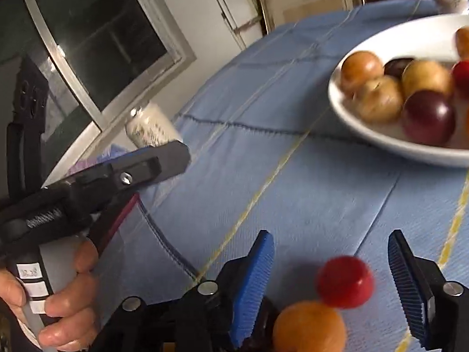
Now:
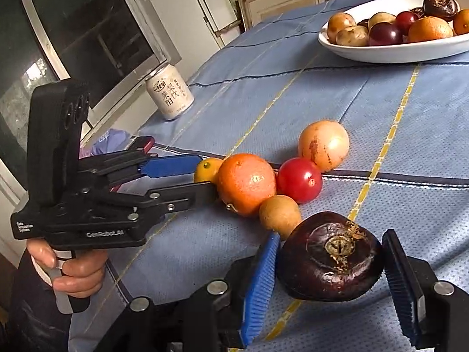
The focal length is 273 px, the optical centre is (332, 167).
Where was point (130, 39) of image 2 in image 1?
[144, 36]
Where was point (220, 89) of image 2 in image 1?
[211, 136]
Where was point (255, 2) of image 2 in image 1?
out of view
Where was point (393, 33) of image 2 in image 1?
[442, 110]
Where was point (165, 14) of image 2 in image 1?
[178, 11]
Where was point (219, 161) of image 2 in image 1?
hidden
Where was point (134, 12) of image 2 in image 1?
[145, 9]
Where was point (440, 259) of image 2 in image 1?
out of view
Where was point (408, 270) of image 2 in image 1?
on the gripper
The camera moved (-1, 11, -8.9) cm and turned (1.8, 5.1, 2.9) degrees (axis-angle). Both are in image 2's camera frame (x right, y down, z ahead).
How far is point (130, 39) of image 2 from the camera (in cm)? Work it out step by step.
In image 1: (144, 36)
Lens distortion: too large to triangulate
Depth ~ 107.5 cm
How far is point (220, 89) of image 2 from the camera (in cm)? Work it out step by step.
In image 1: (211, 136)
Lens distortion: too large to triangulate
Depth ~ 42.3 cm
